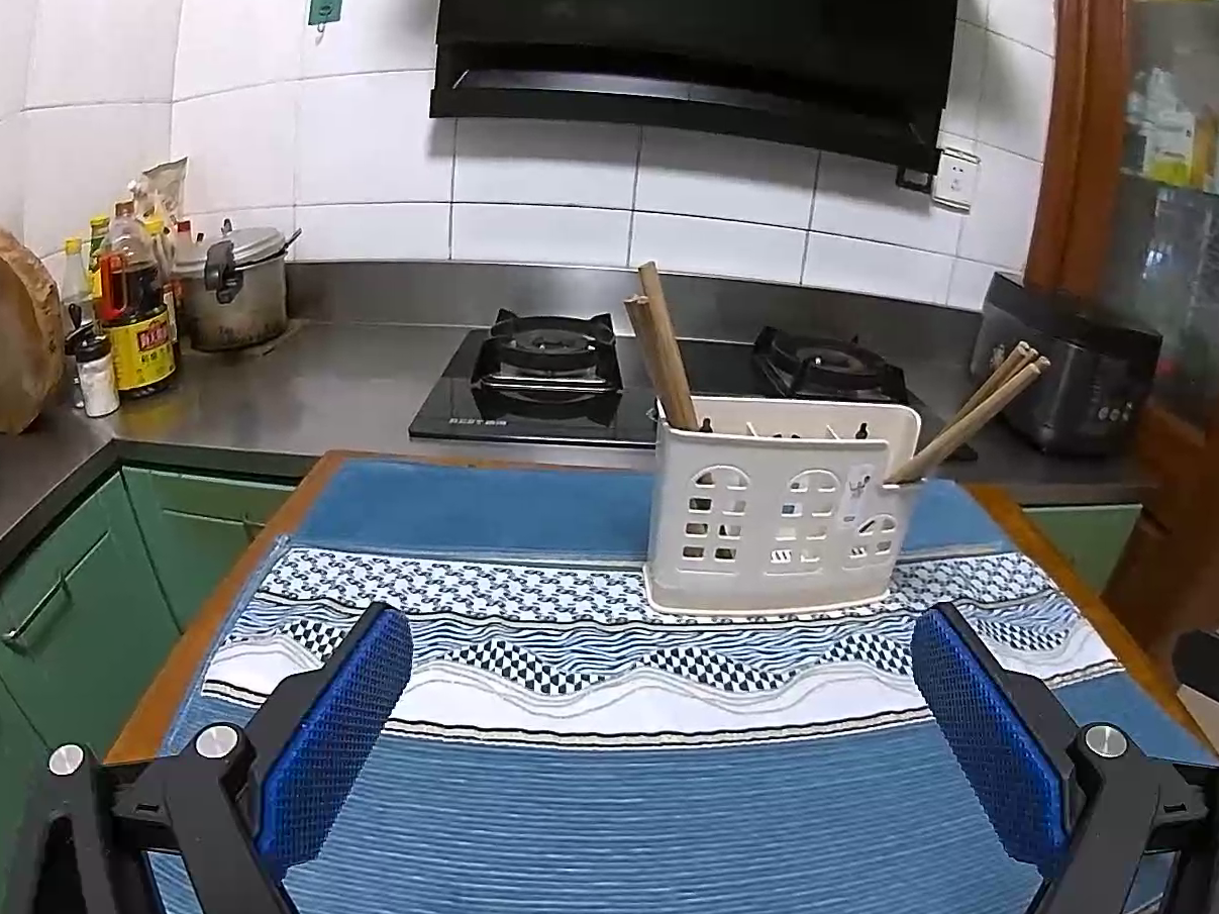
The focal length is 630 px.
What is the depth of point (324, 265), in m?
1.02
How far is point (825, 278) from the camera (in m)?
1.15
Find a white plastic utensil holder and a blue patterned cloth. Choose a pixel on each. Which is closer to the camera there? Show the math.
White plastic utensil holder: pixel (783, 522), depth ≈ 40.8 cm
Blue patterned cloth: pixel (636, 790), depth ≈ 29.5 cm
Comparison: 29.5 < 40.8
Closer: blue patterned cloth
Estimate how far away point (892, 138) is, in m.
0.98
